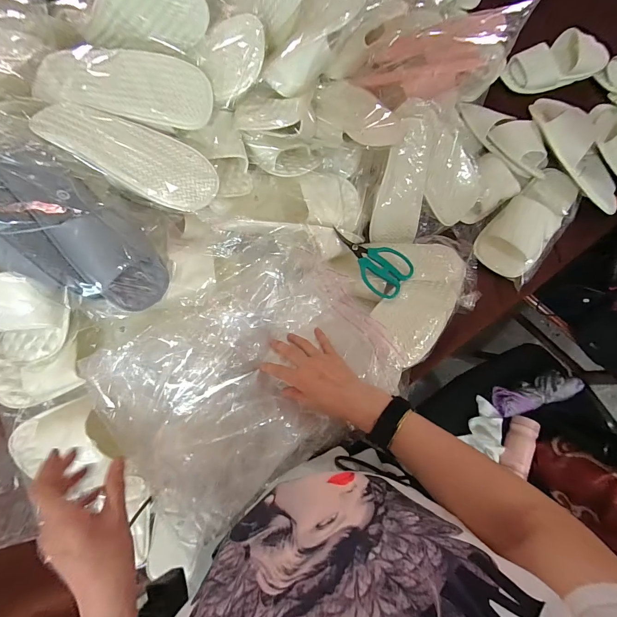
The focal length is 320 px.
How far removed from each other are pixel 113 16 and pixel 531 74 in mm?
884

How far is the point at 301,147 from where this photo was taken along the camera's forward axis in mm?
558

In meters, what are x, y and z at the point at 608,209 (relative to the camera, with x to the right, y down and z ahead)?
(0.597, -0.197, 0.635)

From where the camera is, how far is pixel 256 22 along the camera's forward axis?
0.45 m

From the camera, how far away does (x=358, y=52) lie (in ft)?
1.79

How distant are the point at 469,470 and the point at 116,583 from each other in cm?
35.6

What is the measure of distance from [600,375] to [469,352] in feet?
1.26

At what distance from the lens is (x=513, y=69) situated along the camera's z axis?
30.79 inches

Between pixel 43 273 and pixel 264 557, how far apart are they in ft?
1.20

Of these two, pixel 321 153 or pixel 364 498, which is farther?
pixel 321 153

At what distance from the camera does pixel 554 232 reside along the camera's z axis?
0.62 meters

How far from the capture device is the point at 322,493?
0.31 metres

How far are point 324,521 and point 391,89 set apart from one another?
2.166ft

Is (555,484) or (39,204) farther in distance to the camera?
(555,484)

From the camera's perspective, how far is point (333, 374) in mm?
418

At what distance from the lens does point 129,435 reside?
1.304ft

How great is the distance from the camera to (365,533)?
0.772ft

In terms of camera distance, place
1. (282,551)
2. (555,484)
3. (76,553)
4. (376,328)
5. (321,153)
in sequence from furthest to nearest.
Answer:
(555,484), (321,153), (376,328), (76,553), (282,551)

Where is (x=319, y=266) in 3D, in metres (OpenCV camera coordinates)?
(0.018, -0.067, 0.511)

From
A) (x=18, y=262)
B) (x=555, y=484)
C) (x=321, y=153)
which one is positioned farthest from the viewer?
(x=555, y=484)

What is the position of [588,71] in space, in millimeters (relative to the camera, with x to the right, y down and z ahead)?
(672, -567, 769)

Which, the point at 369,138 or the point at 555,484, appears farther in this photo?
the point at 555,484

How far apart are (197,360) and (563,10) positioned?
134.7cm
